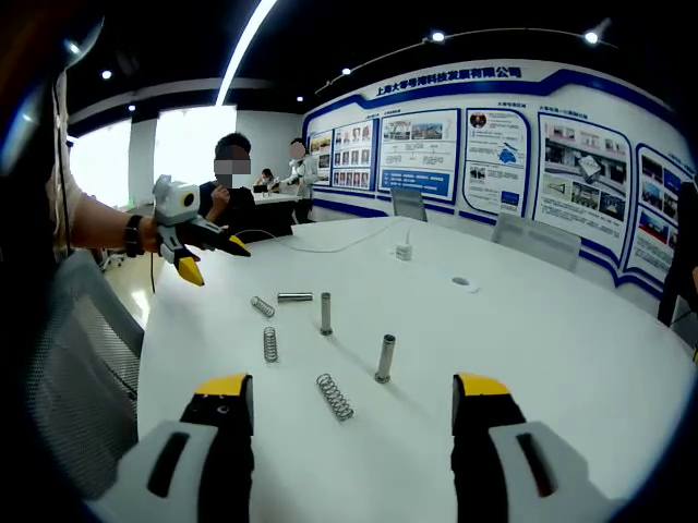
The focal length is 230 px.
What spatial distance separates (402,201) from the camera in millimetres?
2059

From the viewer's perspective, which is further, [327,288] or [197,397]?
[327,288]

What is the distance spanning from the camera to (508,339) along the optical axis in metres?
0.280

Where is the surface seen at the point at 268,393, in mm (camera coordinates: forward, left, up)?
(193, 84, -124)

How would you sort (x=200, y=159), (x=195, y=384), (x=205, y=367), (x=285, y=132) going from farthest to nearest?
(x=285, y=132) → (x=200, y=159) → (x=205, y=367) → (x=195, y=384)

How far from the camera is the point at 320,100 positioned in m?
3.609

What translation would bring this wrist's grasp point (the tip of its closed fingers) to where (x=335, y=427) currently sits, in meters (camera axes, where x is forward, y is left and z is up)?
(0.041, 0.020, -0.077)

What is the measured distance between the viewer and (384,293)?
411 millimetres

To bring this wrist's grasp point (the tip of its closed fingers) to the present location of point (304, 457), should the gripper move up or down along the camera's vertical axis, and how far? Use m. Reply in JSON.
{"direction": "down", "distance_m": 0.088}

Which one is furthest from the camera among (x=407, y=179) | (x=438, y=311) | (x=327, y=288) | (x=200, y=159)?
(x=200, y=159)

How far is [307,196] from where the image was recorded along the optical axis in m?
2.517

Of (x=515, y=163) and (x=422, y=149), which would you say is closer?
(x=515, y=163)

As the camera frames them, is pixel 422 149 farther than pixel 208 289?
Yes

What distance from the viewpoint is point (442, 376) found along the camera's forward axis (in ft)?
0.743

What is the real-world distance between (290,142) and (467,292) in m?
5.036

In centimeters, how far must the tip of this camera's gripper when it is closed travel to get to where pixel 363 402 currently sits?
9.7

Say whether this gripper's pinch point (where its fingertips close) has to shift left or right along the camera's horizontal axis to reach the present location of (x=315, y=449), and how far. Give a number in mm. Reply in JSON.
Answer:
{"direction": "left", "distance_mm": 35}

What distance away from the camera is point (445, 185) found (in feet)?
7.096

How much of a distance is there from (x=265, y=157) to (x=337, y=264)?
4.622 metres

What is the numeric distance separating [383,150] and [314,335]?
9.772ft

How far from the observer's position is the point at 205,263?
49.9cm

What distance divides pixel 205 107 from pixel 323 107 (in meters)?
2.367

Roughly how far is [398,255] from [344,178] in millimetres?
3286

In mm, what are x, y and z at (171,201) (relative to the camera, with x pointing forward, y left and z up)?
(253, 271, 103)

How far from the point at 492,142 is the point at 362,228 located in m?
1.749

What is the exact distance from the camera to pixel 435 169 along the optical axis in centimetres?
220.6

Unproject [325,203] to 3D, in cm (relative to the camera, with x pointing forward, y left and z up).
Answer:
(413.0, 51.5, 123.5)
